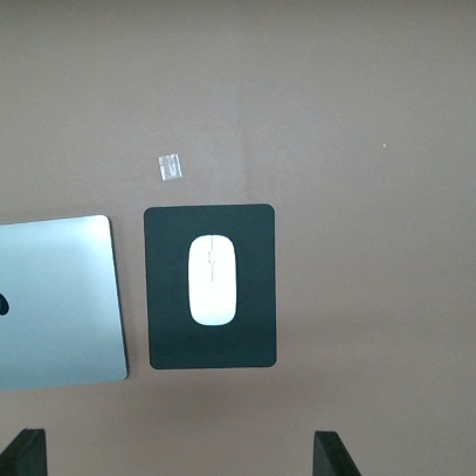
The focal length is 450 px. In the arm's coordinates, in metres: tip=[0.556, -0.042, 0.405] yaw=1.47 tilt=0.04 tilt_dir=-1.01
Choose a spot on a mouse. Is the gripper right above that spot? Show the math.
Mouse: at (212, 264)
Going straight down, the gripper lands at: (211, 284)
Offset right in the picture ≈ 0.002 m
Offset up in the picture ≈ 0.024 m
Picture right, in the arm's axes = (cos(yaw), sin(yaw)) = (cos(1.47), sin(1.47)) = (0.101, 0.995)
Picture up, in the arm's axes = (-sin(yaw), cos(yaw)) = (-0.995, 0.101)
Move = offset right * picture right + offset up * picture up = 0.002 * (0.101, 0.995) + 0.024 * (-0.995, 0.101) = (-0.024, 0.004) m
New position = tip + move = (0.556, -0.042) + (-0.024, 0.004) = (0.532, -0.038) m
Distance to move = sqrt((-0.024)^2 + 0.004^2) = 0.024 m
Lined up (within 0.02 m)? 0.024 >= 0.02, so no
